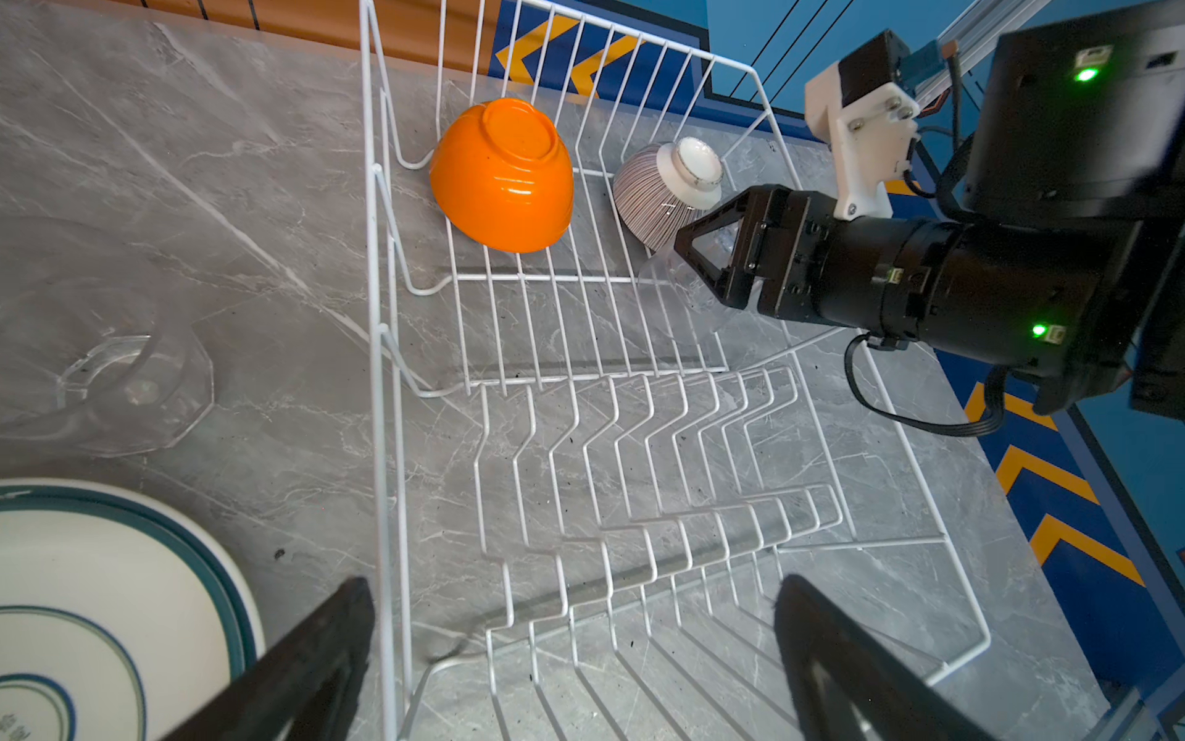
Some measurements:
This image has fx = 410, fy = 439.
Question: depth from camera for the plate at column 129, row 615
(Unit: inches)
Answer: 7.1 in

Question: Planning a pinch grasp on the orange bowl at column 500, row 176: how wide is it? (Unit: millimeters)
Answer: 105 mm

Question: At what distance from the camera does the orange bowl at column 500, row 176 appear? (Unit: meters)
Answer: 0.287 m

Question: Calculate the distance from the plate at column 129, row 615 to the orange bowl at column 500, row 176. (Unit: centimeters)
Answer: 28.5 cm

